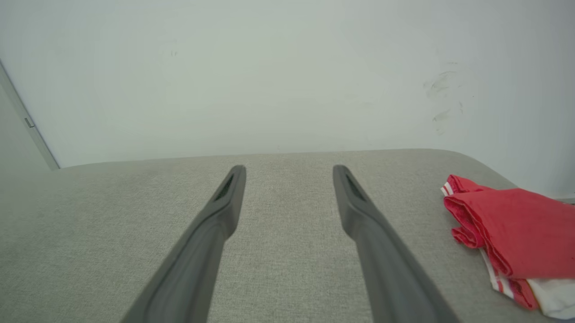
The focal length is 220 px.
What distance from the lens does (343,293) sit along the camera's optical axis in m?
0.21

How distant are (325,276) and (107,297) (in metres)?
0.23

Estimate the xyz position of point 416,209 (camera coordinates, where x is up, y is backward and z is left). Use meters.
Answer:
(-0.070, -0.307, -0.184)

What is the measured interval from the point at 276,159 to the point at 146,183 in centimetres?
26.9

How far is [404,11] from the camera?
1.748 ft

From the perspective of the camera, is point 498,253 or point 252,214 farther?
point 252,214

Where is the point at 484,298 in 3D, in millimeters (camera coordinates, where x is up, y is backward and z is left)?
(-133, -199, -189)

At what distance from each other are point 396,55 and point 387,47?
3.4 cm

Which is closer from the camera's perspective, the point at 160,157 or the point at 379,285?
the point at 379,285

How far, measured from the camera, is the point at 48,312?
218 mm

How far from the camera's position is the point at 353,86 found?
621 mm

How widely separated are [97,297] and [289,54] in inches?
24.26

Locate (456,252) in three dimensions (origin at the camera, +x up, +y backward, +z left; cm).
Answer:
(-10.6, -24.2, -19.3)

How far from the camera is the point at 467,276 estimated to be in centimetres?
21.8

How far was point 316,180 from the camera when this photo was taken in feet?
1.28

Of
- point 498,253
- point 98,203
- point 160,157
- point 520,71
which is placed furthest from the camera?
point 160,157

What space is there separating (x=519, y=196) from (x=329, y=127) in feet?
1.56

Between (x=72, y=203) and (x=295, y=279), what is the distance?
44.3 centimetres

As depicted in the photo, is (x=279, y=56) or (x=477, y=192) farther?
(x=279, y=56)

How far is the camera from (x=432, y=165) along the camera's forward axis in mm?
417

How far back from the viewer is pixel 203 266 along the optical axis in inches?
2.62

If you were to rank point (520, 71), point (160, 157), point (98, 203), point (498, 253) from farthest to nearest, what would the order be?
point (160, 157) > point (520, 71) > point (98, 203) > point (498, 253)

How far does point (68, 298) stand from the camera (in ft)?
0.75
